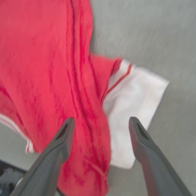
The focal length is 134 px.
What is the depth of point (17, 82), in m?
0.196
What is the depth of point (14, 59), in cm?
19.5
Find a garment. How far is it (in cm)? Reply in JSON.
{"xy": [20, 67], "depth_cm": 19.6}
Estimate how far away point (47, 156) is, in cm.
7.0
